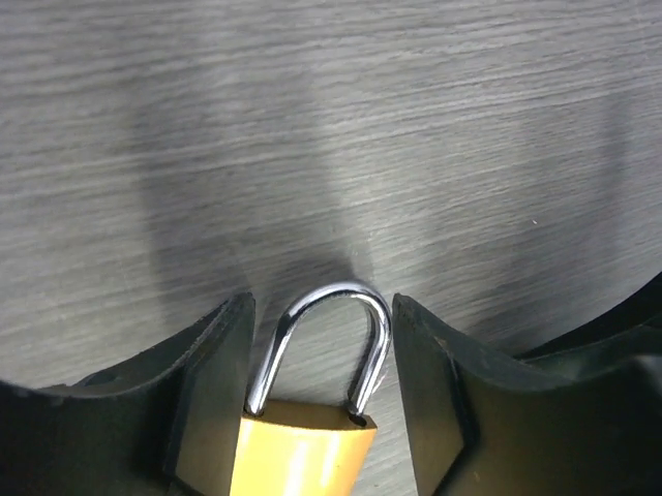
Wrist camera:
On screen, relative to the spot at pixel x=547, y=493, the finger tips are higher.
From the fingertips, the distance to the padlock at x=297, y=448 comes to 6.2 centimetres.
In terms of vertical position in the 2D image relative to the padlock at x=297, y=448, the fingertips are further up.
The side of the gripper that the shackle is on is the right.
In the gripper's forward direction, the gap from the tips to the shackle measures 1.2 centimetres.
